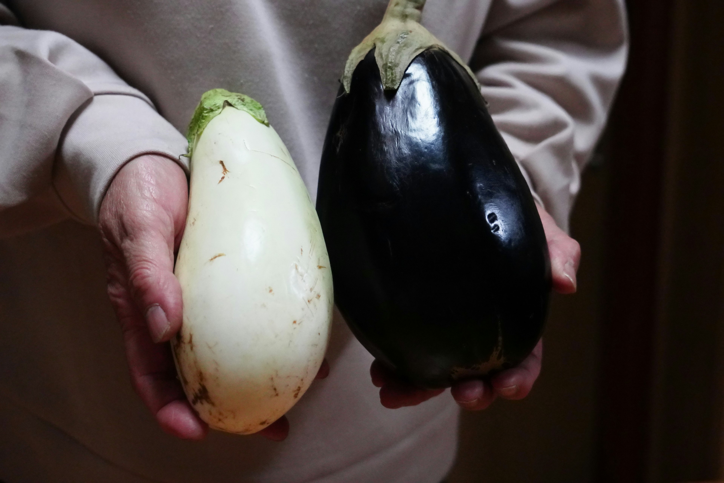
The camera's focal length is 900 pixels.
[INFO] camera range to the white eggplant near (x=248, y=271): 503 millimeters
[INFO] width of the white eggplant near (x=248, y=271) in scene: 85 millimeters
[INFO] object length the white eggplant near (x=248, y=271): 190 millimeters
